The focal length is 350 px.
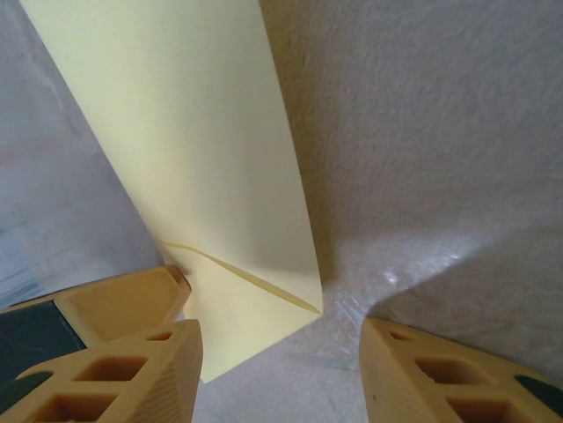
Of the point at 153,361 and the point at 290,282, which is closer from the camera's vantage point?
the point at 153,361

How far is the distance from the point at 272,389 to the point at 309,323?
2.27 inches

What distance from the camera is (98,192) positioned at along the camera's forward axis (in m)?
0.183

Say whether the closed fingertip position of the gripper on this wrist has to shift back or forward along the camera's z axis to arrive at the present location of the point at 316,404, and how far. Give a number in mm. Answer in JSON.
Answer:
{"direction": "forward", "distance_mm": 35}

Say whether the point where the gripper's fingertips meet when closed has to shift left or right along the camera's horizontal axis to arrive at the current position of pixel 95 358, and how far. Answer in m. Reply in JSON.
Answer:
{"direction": "left", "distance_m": 0.038}

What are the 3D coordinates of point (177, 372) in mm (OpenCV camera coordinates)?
(-22, 35, 74)

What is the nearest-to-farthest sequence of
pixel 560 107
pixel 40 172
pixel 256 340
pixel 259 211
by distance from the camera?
pixel 560 107 → pixel 259 211 → pixel 256 340 → pixel 40 172

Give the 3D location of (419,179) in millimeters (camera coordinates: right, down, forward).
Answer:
(26, -6, 65)

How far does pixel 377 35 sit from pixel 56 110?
0.172m

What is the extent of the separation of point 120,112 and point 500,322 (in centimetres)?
13.0

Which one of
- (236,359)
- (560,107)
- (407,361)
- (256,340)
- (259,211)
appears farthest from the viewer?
(236,359)

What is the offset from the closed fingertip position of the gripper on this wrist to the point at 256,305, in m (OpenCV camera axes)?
(-0.009, -0.001, 0.026)

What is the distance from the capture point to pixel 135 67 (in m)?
0.107

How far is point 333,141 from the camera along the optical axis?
2.92 inches

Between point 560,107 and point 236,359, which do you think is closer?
point 560,107

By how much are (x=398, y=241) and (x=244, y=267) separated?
5.6 cm

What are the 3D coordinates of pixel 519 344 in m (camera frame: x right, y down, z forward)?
(0.046, 0.026, 0.066)

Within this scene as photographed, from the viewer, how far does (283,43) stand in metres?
0.072

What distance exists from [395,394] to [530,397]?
0.022 metres

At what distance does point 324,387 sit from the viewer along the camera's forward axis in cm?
11.9

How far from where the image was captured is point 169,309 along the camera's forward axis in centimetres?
13.3

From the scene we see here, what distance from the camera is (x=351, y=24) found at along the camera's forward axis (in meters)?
0.061

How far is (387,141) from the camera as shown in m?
0.066

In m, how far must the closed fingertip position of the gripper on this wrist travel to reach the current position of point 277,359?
0.045

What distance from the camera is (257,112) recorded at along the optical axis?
0.082m

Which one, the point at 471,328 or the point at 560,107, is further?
the point at 471,328

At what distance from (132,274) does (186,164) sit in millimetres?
52
